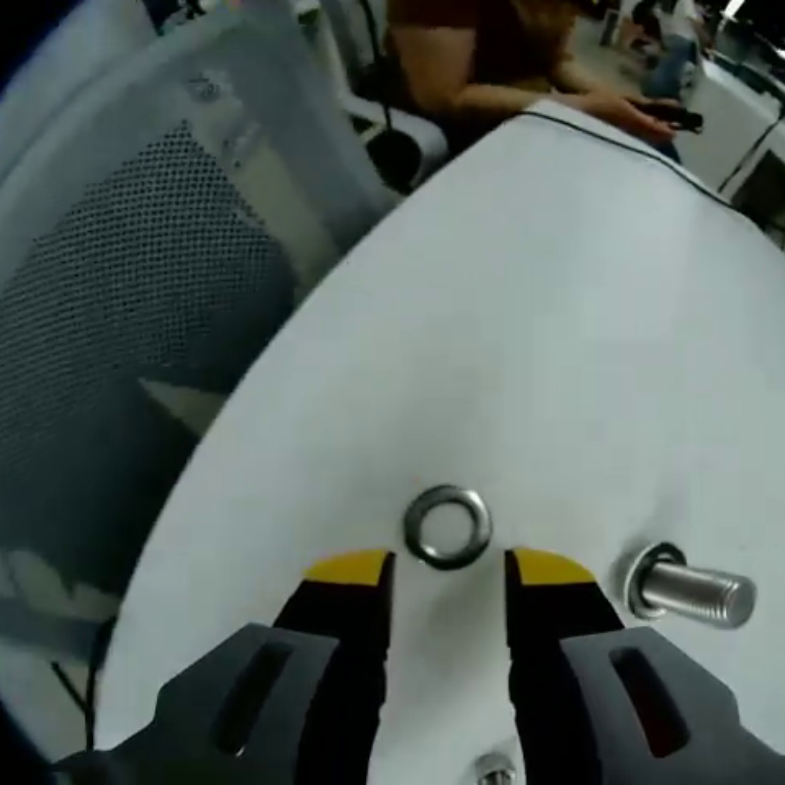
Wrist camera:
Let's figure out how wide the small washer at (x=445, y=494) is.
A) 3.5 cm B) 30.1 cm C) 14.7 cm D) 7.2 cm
A)
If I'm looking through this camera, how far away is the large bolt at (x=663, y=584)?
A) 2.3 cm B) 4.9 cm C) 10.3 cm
C)
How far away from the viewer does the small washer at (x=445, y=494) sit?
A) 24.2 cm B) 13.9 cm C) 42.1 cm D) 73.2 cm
B)
